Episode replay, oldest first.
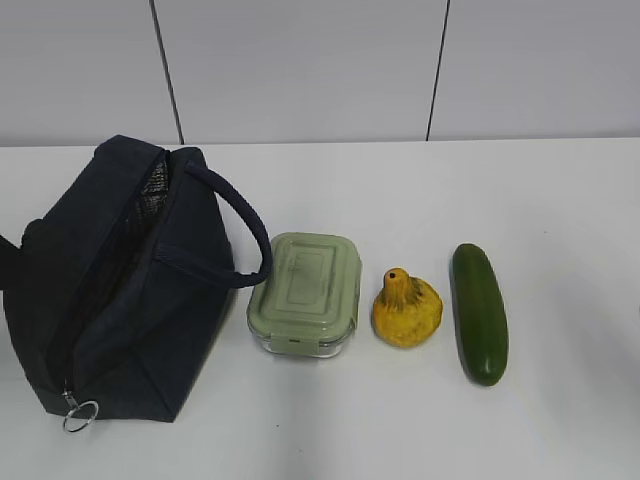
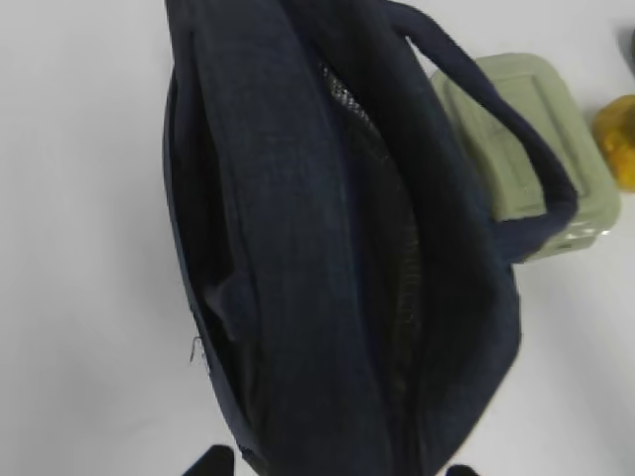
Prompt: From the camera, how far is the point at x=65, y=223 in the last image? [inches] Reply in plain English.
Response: That's 14.8 inches.

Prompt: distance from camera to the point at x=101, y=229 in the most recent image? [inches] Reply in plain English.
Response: 14.8 inches, roughly.

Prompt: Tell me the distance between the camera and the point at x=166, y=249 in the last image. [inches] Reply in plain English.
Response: Depth: 14.8 inches.

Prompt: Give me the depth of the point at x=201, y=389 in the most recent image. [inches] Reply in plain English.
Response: Roughly 14.1 inches from the viewpoint.

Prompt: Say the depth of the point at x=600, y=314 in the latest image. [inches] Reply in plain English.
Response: It's about 15.0 inches away.

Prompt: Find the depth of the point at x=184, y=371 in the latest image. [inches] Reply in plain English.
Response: About 14.1 inches.

